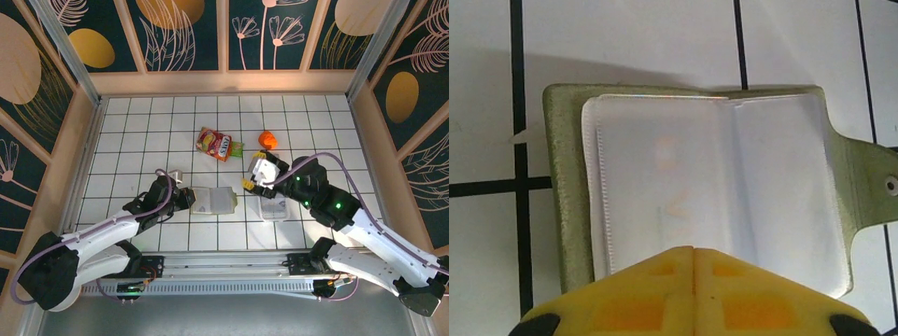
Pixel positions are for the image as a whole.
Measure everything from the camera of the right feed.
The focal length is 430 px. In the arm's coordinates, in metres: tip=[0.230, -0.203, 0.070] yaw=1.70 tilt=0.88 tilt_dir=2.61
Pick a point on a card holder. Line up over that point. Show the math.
Card holder: pixel (709, 188)
Going straight down, the gripper lands at: (600, 248)
Gap right in the image ≈ 0.044 m
Gap up in the image ≈ 0.020 m
Image right, in the arm's axes = (cos(yaw), sin(yaw)) = (cos(1.70), sin(1.70)) = (-0.129, 0.992)
Image up, in the arm's axes = (-sin(yaw), cos(yaw)) = (-0.992, -0.129)
Move = gap right · image right + gap up · image up = 0.044 · (-0.129, 0.992) + 0.020 · (-0.992, -0.129) = (-0.026, 0.041) m
Goal = tip + move = (0.230, -0.203) + (-0.026, 0.041) = (0.204, -0.162) m
Length of the move = √((-0.026)² + 0.041²) = 0.049 m
Lined up already (within 0.02 m)? 0.049 ≥ 0.02, so no
